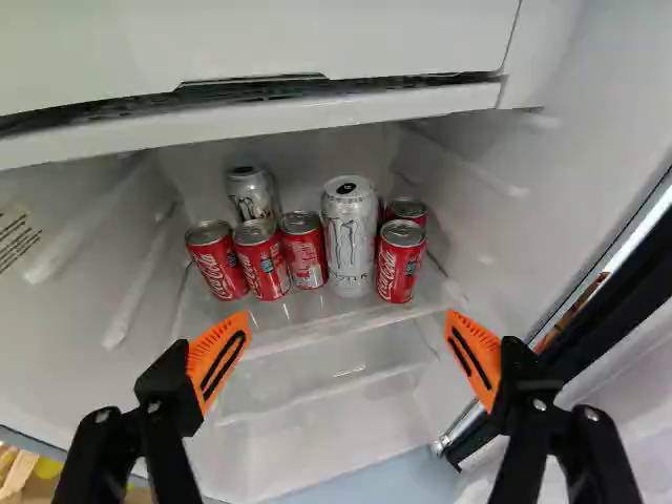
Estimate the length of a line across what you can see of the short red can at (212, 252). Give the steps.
True size ~ 10.8 cm
Opposite edges: (204, 221), (226, 299)
Size in the image = sqrt((226 - 204)**2 + (299 - 221)**2) = 81 px
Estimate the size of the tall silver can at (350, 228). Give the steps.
True size ~ 15.8 cm
Opposite edges: (350, 175), (350, 296)
Size in the image = 296 - 175 = 121 px
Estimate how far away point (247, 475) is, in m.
0.48
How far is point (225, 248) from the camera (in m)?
0.30
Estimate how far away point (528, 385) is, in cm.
11.2
